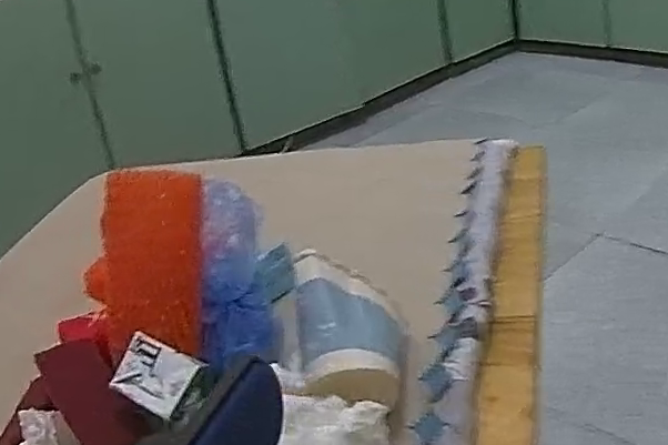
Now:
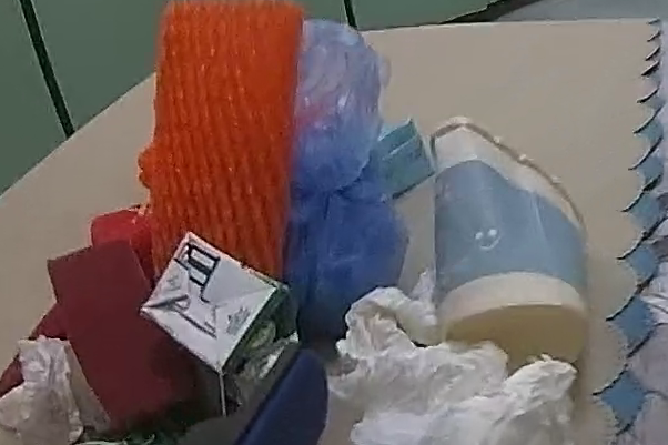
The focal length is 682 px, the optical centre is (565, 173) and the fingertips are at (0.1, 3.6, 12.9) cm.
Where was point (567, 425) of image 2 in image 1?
[384, 442]
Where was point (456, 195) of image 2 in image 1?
[308, 301]
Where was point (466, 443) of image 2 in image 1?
out of view
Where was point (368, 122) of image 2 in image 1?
[252, 252]
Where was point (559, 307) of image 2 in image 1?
[378, 370]
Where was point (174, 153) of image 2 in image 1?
[121, 279]
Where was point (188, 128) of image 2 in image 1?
[129, 261]
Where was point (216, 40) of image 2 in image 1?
[146, 201]
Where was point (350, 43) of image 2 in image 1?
[235, 198]
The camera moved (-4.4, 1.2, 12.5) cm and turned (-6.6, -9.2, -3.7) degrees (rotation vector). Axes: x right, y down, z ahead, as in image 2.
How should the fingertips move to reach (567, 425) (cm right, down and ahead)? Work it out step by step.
In image 1: (384, 442)
Lens distortion: too large to triangulate
Depth ≈ 18.8 cm
Right of the camera ≈ 0.1 cm
Down from the camera ≈ 7.3 cm
Offset = (right, down, depth) − fingertips = (0.1, 7.3, 18.8) − (0.1, 3.6, 12.9) = (0.0, 3.7, 5.9) cm
If I closed now, would that point be between the fingertips? no
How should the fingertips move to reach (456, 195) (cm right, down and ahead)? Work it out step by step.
In image 1: (308, 301)
Lens distortion: too large to triangulate
Depth ≈ 22.9 cm
Right of the camera = (x − centre x) × depth / focal length = (456 − 565) × 22.9 / 682 = -3.7 cm
Down from the camera = (y − centre y) × depth / focal length = (195 − 173) × 22.9 / 682 = 0.7 cm
Offset = (right, down, depth) − fingertips = (-3.7, 0.7, 22.9) − (0.1, 3.6, 12.9) = (-3.8, -2.9, 10.0) cm
If I closed now, would that point be between the fingertips? no
